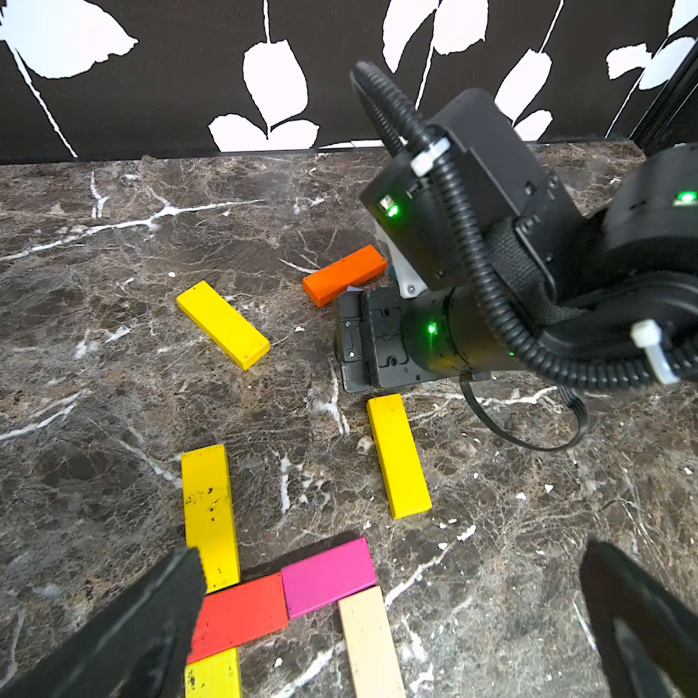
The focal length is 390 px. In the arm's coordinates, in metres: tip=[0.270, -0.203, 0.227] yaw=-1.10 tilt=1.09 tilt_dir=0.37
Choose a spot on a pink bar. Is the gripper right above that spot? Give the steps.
Pink bar: at (328, 573)
Going straight down, the gripper lands at: (330, 607)
Gap right in the picture ≈ -0.003 m
Gap up in the picture ≈ 0.018 m
Picture right, in the arm's axes = (cos(yaw), sin(yaw)) = (cos(-1.10), sin(-1.10)) = (0.454, -0.891)
Picture up, in the arm's axes = (-sin(yaw), cos(yaw)) = (0.891, 0.454)
Move = gap right * picture right + gap up * picture up = -0.003 * (0.454, -0.891) + 0.018 * (0.891, 0.454) = (0.015, 0.011) m
Target = tip + move = (0.270, -0.203) + (0.015, 0.011) = (0.285, -0.192) m
Distance to move = sqrt(0.015^2 + 0.011^2) = 0.019 m
Lined up (within 0.02 m)? 0.019 < 0.02, so yes
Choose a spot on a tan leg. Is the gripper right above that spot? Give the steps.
Tan leg: at (369, 640)
Going straight down, the gripper lands at: (330, 607)
Gap right in the picture ≈ 0.025 m
Gap up in the picture ≈ -0.016 m
Picture right, in the arm's axes = (cos(yaw), sin(yaw)) = (cos(-1.10), sin(-1.10)) = (0.454, -0.891)
Picture up, in the arm's axes = (-sin(yaw), cos(yaw)) = (0.891, 0.454)
Move = gap right * picture right + gap up * picture up = 0.025 * (0.454, -0.891) + (-0.016) * (0.891, 0.454) = (-0.003, -0.030) m
Target = tip + move = (0.270, -0.203) + (-0.003, -0.030) = (0.267, -0.233) m
Distance to move = sqrt((-0.003)^2 + (-0.030)^2) = 0.030 m
Lined up (within 0.02 m)? 0.030 >= 0.02, so no
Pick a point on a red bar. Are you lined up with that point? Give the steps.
Red bar: at (240, 613)
Going straight down, the gripper lands at: (330, 607)
Gap right in the picture ≈ -0.055 m
Gap up in the picture ≈ -0.003 m
Picture right, in the arm's axes = (cos(yaw), sin(yaw)) = (cos(-1.10), sin(-1.10)) = (0.454, -0.891)
Picture up, in the arm's axes = (-sin(yaw), cos(yaw)) = (0.891, 0.454)
Move = gap right * picture right + gap up * picture up = -0.055 * (0.454, -0.891) + (-0.003) * (0.891, 0.454) = (-0.028, 0.048) m
Target = tip + move = (0.270, -0.203) + (-0.028, 0.048) = (0.242, -0.155) m
Distance to move = sqrt((-0.028)^2 + 0.048^2) = 0.056 m
Lined up (within 0.02 m)? 0.056 >= 0.02, so no
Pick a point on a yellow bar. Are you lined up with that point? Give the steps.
Yellow bar: at (209, 513)
Going straight down, the gripper lands at: (330, 607)
Gap right in the picture ≈ -0.087 m
Gap up in the picture ≈ 0.051 m
Picture right, in the arm's axes = (cos(yaw), sin(yaw)) = (cos(-1.10), sin(-1.10)) = (0.454, -0.891)
Picture up, in the arm's axes = (-sin(yaw), cos(yaw)) = (0.891, 0.454)
Move = gap right * picture right + gap up * picture up = -0.087 * (0.454, -0.891) + 0.051 * (0.891, 0.454) = (0.006, 0.101) m
Target = tip + move = (0.270, -0.203) + (0.006, 0.101) = (0.276, -0.102) m
Distance to move = sqrt(0.006^2 + 0.101^2) = 0.101 m
Lined up (within 0.02 m)? 0.101 >= 0.02, so no
